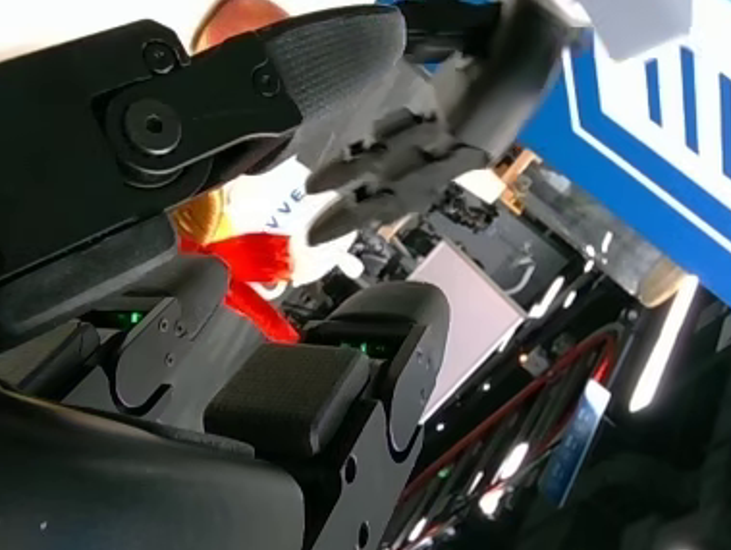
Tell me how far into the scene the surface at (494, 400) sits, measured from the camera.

503.4 centimetres

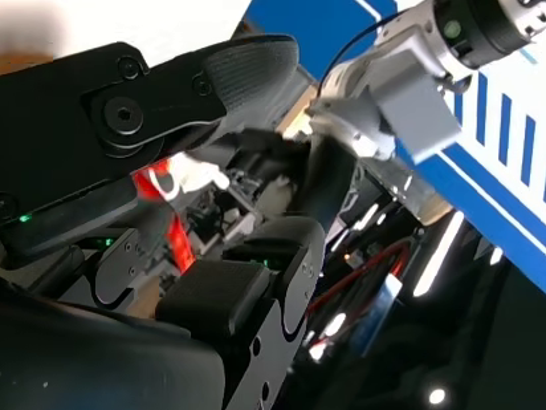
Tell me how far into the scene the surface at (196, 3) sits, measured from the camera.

54.8 centimetres

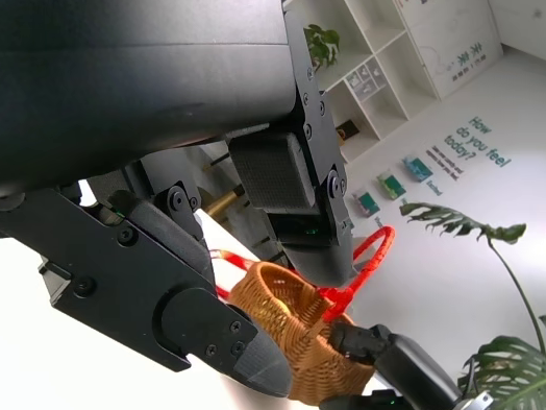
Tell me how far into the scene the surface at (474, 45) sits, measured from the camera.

328.2 centimetres

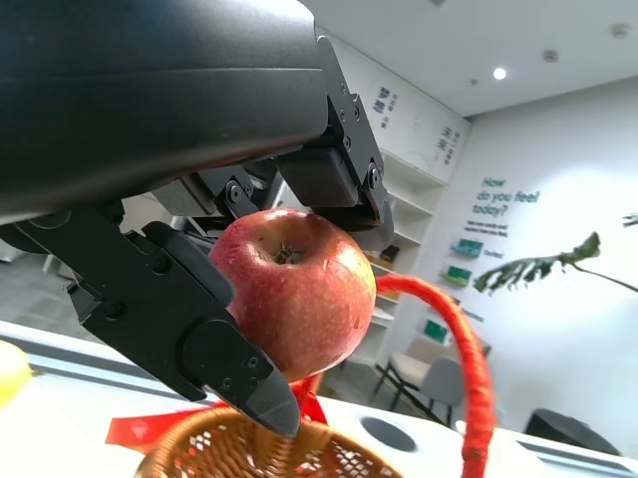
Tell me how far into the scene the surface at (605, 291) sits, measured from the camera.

220.9 centimetres

